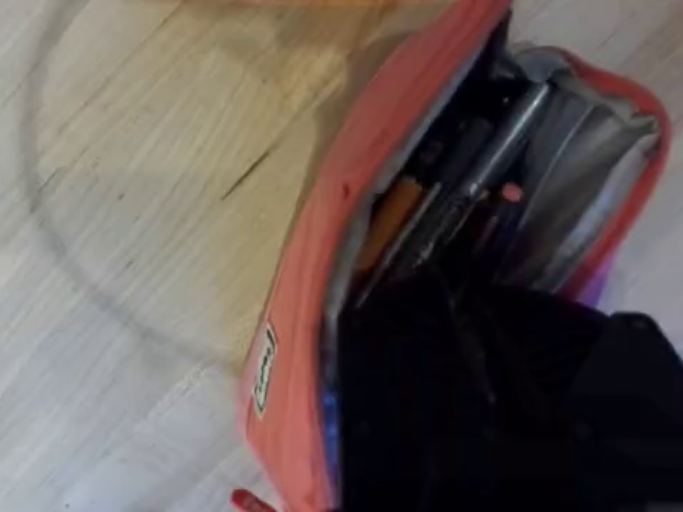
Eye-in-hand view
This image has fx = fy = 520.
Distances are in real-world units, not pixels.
Measured point to point, pixel column 185, row 174 and pixel column 548, row 162 are 0.154 metres apart.
The photo places pixel column 343, row 39 at a depth of 0.226 metres.
In camera coordinates, pixel column 185, row 174 has a depth of 0.234 metres.
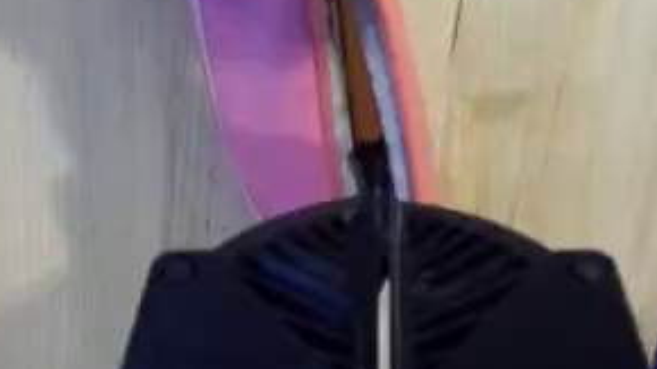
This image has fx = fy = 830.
Measured point to point, pixel column 488, row 64 and pixel column 431, row 123 are 0.041 metres apart.
The photo places pixel column 275, row 5 at a depth of 0.296 metres.
In camera coordinates, pixel column 526, row 10 has a depth of 0.409 metres.
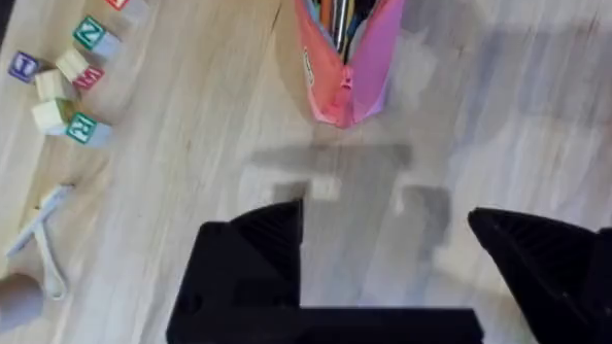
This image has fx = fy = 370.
Measured point to point, pixel column 413, row 152 and pixel column 266, row 186 are 0.169 metres apart.
The photo places pixel column 439, row 40 at a depth of 0.415 metres.
In camera coordinates, pixel column 266, row 186 has a depth of 0.428 metres.
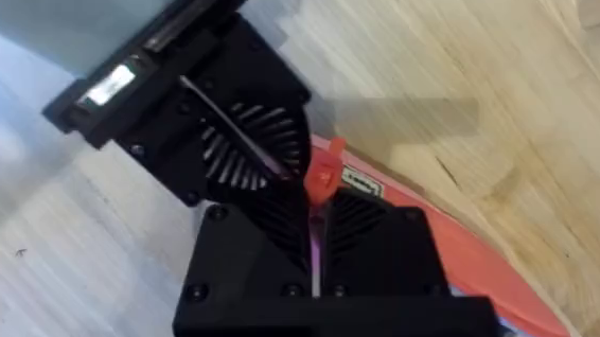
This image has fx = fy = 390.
Measured point to point, pixel column 559, row 7 and pixel column 437, row 172 are 0.159 metres apart.
The photo places pixel column 15, row 128 at a depth of 0.314 metres.
In camera coordinates, pixel column 559, row 7 has a depth of 0.293 metres.
